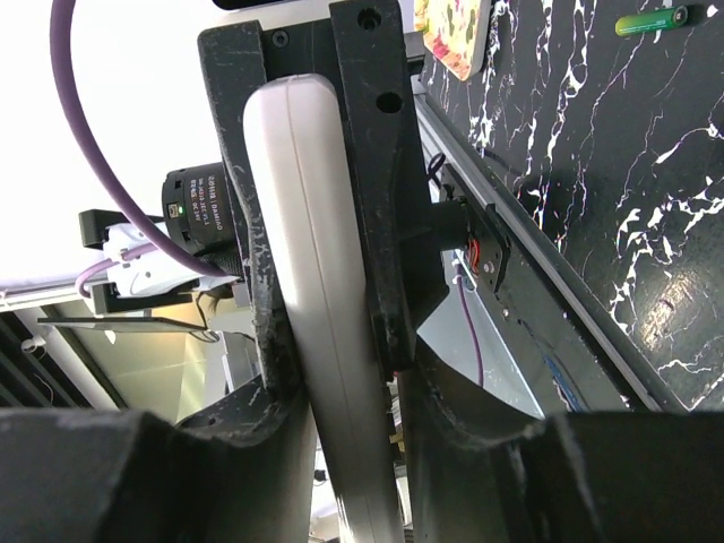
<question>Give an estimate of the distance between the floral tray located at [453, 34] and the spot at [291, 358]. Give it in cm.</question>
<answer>54.4 centimetres</answer>
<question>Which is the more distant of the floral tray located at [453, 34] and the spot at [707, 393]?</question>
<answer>the floral tray located at [453, 34]</answer>
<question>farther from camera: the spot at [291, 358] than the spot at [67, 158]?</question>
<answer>nope</answer>
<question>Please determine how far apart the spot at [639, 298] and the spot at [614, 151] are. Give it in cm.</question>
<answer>10.2 centimetres</answer>
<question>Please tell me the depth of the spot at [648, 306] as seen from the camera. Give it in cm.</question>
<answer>29.1 centimetres</answer>
